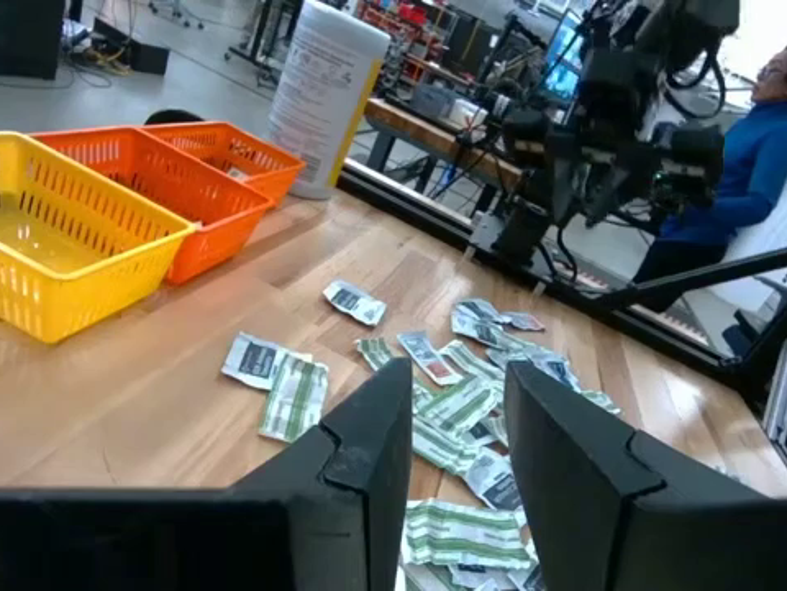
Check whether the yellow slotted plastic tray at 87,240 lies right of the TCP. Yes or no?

No

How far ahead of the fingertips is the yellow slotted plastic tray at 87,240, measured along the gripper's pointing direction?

274 mm

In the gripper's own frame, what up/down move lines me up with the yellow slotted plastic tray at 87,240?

Down 33 mm

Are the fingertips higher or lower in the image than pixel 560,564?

Higher

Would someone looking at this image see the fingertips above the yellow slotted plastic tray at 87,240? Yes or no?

No

